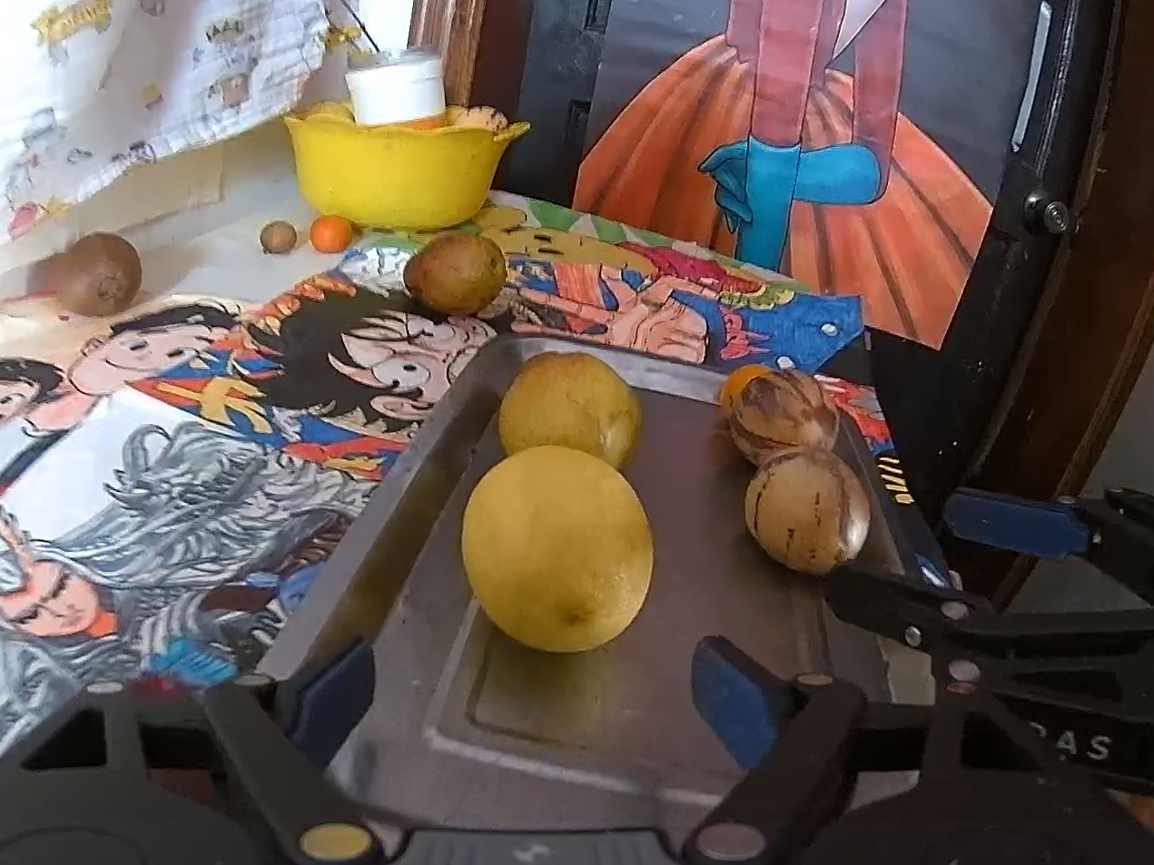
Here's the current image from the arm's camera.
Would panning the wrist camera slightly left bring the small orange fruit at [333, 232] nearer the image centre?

Yes

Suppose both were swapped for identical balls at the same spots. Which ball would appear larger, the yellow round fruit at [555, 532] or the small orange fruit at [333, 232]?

The yellow round fruit

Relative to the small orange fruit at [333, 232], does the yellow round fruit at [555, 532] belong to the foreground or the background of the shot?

The foreground

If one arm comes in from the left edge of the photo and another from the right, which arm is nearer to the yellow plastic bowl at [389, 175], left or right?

Left

